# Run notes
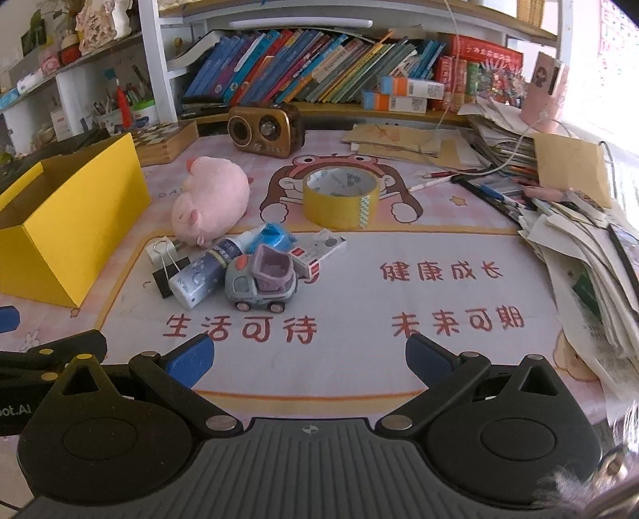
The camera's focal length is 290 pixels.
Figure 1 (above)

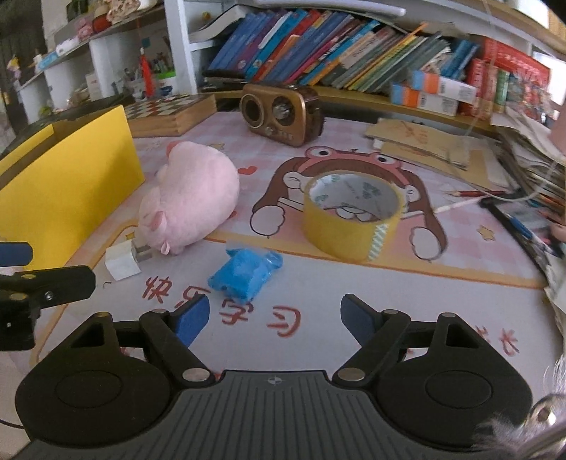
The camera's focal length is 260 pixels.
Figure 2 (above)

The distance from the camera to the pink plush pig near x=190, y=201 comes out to 207 mm.
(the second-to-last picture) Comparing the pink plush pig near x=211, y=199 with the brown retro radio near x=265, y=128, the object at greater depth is the brown retro radio.
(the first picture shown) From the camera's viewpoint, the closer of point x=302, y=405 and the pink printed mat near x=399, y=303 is point x=302, y=405.
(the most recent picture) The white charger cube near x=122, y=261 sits 202 mm from the camera.
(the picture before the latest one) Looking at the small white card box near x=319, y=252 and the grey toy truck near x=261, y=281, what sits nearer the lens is the grey toy truck.
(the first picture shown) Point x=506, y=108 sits 454 mm from the camera.
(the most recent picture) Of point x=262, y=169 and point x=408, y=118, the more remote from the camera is point x=408, y=118.
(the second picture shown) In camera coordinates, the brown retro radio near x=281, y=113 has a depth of 346 mm.
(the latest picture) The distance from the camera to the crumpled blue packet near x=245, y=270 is 188 mm.
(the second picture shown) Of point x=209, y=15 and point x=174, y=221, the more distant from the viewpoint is point x=209, y=15.
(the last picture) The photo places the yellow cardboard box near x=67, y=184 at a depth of 217 mm.
